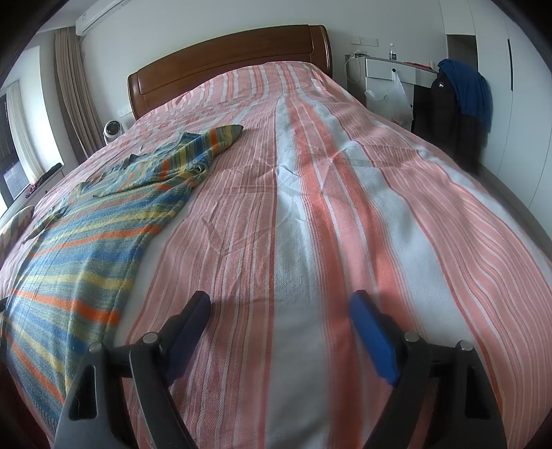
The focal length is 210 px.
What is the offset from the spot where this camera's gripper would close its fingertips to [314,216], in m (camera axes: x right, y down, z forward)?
(0.024, -0.052, 0.028)

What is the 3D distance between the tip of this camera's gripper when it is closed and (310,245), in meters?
0.037

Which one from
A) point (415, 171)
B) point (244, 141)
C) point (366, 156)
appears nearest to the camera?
point (415, 171)

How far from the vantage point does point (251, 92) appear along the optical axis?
3.486 ft

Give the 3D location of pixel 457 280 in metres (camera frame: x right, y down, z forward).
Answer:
(0.105, 0.025, 0.090)

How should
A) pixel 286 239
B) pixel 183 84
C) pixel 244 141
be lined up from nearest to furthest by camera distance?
pixel 286 239 → pixel 244 141 → pixel 183 84

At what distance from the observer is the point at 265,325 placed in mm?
101

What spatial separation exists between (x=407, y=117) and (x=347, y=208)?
163.5 cm

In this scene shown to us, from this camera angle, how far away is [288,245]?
14.0cm

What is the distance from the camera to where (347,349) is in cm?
8.7

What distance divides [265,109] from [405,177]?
45.1cm

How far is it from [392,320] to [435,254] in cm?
6.6

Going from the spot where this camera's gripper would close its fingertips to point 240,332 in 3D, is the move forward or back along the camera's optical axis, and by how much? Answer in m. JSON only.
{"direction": "back", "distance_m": 0.030}

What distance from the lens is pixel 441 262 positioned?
10.3 centimetres

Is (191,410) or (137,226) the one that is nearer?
(191,410)

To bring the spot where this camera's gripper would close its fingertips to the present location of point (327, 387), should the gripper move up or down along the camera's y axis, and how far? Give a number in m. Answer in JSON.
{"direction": "down", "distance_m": 0.029}

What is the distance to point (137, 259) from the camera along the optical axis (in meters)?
0.139

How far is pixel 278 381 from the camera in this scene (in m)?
0.079

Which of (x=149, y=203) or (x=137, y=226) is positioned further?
(x=149, y=203)

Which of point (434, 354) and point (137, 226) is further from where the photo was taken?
point (137, 226)

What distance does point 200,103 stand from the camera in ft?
3.638

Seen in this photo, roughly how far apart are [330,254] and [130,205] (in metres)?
0.229

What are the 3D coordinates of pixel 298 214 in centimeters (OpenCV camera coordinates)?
(1.4, -1.8, 16.2)

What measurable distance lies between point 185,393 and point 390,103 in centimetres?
167.3

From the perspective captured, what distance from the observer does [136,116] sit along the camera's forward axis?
1.439 meters

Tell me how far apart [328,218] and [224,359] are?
0.116 metres

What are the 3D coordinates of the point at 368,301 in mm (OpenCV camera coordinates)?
(42, 30, 92)
